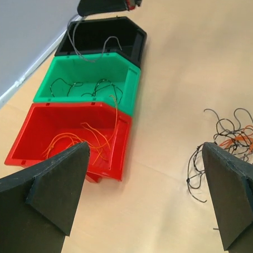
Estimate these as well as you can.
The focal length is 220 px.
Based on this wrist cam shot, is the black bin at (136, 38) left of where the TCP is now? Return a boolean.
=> true
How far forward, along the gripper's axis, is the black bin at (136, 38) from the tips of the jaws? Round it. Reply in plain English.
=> Moving straight along its axis, the tool tip reaches the level of the black bin at (136, 38) after 38 centimeters.
